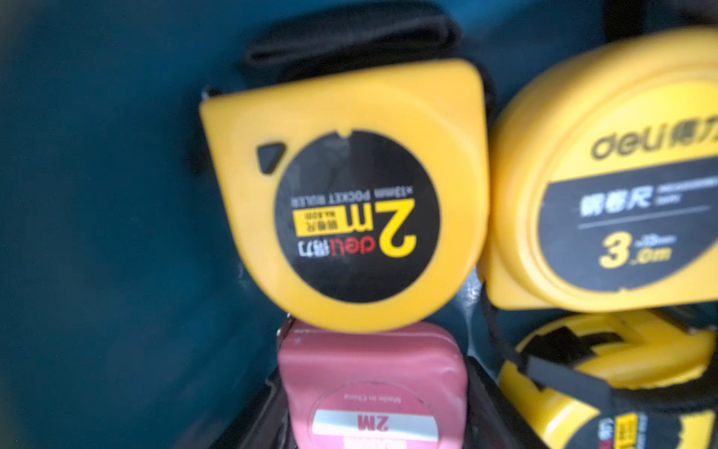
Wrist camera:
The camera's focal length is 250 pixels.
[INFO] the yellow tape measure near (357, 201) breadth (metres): 0.05
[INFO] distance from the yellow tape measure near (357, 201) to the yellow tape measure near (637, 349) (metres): 0.08
